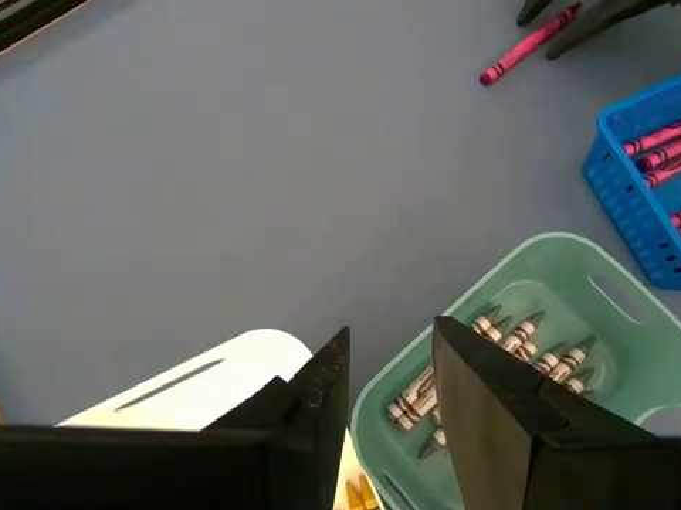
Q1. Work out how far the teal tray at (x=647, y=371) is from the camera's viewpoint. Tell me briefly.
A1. The teal tray at (x=647, y=371) sits 23.7 cm from the camera.

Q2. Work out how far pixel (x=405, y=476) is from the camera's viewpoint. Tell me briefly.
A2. Pixel (x=405, y=476) sits 24.4 cm from the camera.

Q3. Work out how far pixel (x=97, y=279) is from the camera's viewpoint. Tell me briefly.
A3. Pixel (x=97, y=279) sits 28.8 cm from the camera.

